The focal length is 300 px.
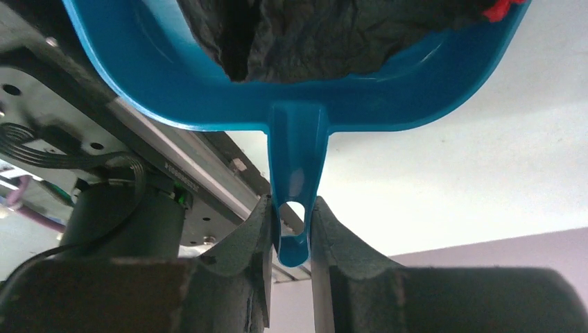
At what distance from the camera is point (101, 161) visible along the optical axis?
169mm

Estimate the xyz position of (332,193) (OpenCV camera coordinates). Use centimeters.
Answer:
(2.8, 2.0, 23.1)

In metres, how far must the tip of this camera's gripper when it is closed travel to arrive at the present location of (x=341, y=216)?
0.130

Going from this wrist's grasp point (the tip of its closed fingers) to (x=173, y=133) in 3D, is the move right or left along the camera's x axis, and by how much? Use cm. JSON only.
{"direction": "left", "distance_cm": 6.8}

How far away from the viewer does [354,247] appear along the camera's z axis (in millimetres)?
86

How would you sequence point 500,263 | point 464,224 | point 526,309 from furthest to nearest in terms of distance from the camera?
point 500,263 > point 464,224 > point 526,309

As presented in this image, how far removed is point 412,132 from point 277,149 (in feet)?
0.327

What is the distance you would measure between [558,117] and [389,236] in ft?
0.618

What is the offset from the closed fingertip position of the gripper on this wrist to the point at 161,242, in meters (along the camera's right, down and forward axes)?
(-0.075, 0.026, 0.020)

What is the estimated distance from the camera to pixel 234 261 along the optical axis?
72mm

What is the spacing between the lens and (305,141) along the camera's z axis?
10.9 cm

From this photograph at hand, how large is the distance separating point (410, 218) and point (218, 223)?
17.4 centimetres

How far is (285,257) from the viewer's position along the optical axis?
13.9cm

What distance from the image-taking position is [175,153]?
17.7 cm

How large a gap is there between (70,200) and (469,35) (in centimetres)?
26.2

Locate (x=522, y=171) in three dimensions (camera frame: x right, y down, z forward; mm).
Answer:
(165, 3, 216)

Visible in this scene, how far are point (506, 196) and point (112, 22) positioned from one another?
29.2 centimetres

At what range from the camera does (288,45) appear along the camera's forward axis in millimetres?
93

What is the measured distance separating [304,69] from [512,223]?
31.3cm

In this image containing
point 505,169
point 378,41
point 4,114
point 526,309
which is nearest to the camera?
point 526,309

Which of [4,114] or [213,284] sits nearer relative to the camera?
[213,284]

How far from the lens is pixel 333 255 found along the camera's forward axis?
0.080m

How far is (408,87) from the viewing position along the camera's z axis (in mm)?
109

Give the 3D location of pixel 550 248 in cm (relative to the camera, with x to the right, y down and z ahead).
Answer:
(30.1, 9.7, 35.0)

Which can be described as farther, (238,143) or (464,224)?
(464,224)

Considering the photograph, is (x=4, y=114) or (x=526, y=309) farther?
(x=4, y=114)

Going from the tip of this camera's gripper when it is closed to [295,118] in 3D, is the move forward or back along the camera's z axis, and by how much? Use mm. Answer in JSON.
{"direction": "back", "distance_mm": 45}
